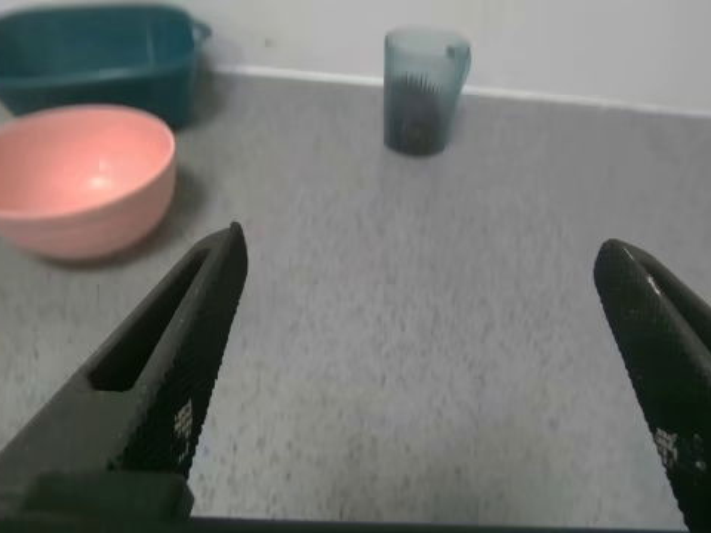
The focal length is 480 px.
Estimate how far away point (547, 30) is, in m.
0.594
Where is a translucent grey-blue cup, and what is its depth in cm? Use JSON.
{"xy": [437, 65], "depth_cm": 44.4}
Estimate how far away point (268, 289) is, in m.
0.365
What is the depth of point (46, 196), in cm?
39.4
